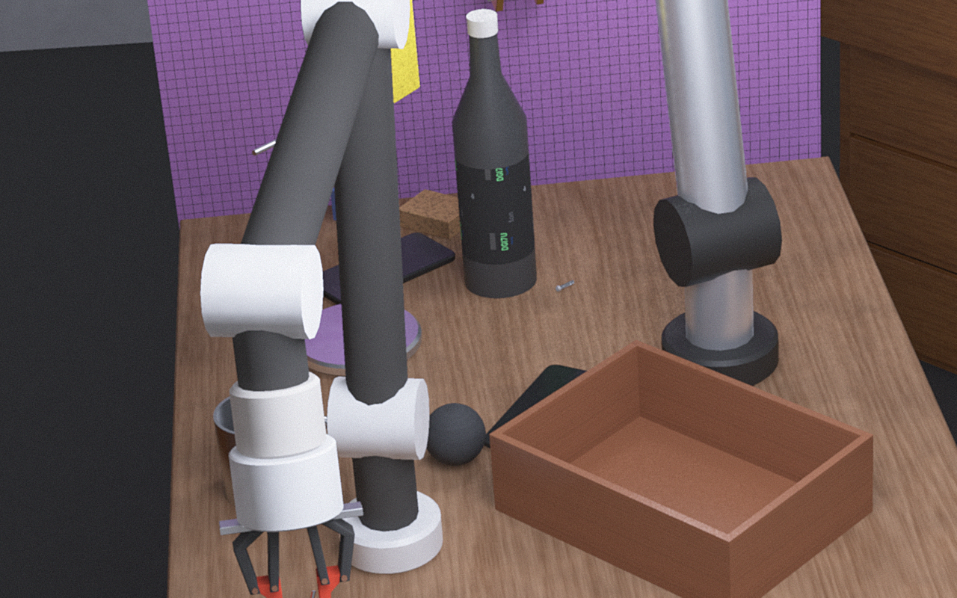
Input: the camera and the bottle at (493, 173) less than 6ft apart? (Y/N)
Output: N
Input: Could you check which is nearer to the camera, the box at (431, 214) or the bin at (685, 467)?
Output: the bin
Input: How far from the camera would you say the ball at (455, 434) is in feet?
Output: 7.9ft
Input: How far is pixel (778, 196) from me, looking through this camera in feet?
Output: 9.4ft
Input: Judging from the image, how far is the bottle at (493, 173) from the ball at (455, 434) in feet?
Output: 1.1ft
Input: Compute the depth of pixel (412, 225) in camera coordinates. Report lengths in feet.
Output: 9.4ft
